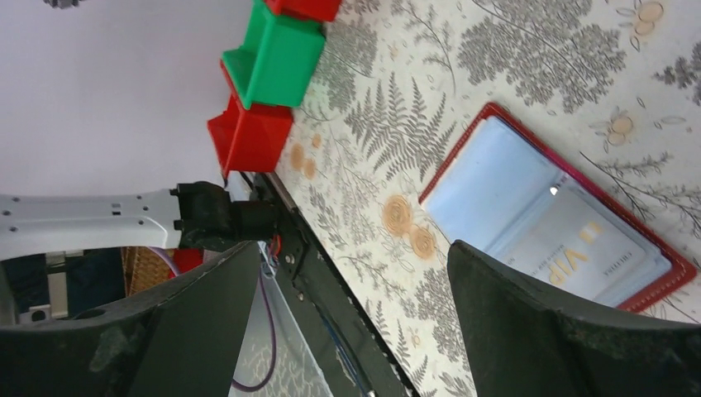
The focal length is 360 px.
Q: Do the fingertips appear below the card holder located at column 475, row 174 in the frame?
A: Yes
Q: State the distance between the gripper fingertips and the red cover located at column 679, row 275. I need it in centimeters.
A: ~16.9 centimeters
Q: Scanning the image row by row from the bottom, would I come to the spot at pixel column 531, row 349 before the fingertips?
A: Yes
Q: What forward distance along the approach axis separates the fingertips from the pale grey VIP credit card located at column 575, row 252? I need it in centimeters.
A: ~3.1 centimeters
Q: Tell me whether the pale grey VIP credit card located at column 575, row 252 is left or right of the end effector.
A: Right
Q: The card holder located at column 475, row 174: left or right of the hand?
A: Right
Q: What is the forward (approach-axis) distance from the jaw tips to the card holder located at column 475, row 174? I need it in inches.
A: ~4.1 inches
